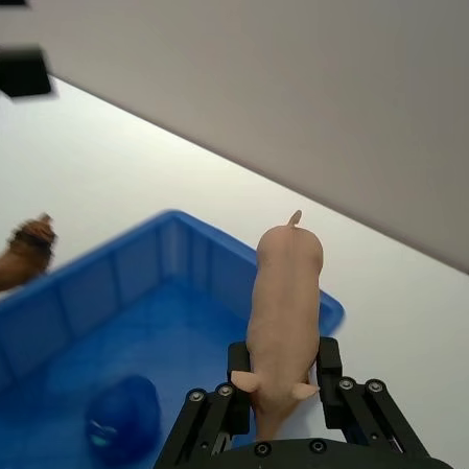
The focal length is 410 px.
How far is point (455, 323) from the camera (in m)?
0.397
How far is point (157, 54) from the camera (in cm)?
57.4
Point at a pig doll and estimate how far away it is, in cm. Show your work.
Location: (286, 303)
Opposite edges: (249, 323), (317, 327)
Size in pixels = sqrt((317 - 249)^2 + (327 - 323)^2) = 68 px
Physical size ≈ 2.8 cm
Distance from the camera = focal length * physical size / size in pixels = 410 * 2.8 / 68 = 16.9 cm
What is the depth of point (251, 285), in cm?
33.3
